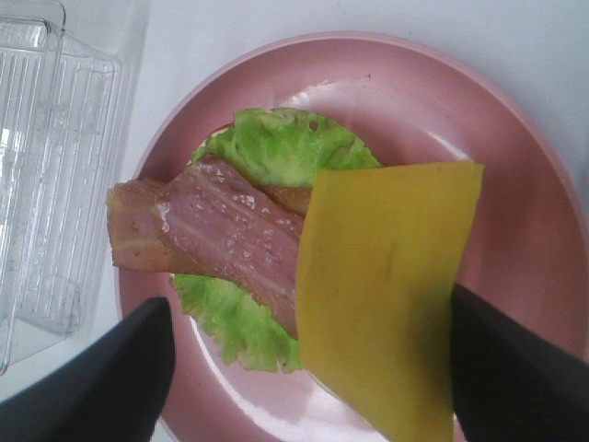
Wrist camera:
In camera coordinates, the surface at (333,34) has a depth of 7.6in.
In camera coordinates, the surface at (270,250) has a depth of 8.0in.
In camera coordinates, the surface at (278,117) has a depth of 7.9in.
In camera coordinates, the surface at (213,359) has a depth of 9.4in.
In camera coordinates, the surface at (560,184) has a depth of 6.4in.
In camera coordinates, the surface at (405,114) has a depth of 8.1in.
